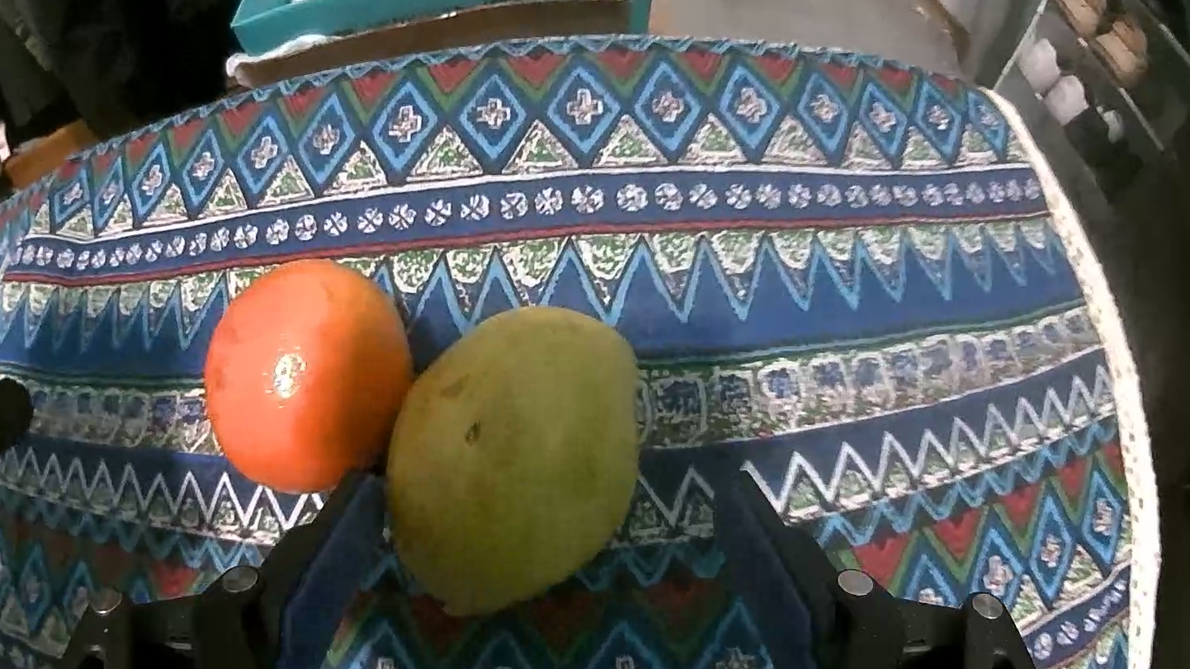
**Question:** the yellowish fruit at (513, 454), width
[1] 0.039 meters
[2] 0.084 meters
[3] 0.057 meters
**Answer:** [3] 0.057 meters

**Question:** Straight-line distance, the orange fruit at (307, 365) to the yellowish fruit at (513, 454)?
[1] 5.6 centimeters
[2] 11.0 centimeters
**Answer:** [1] 5.6 centimeters

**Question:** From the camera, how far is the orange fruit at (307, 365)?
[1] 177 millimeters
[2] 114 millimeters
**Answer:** [2] 114 millimeters

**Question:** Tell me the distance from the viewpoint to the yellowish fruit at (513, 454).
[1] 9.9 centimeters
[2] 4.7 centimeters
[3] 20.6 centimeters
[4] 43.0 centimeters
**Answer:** [1] 9.9 centimeters

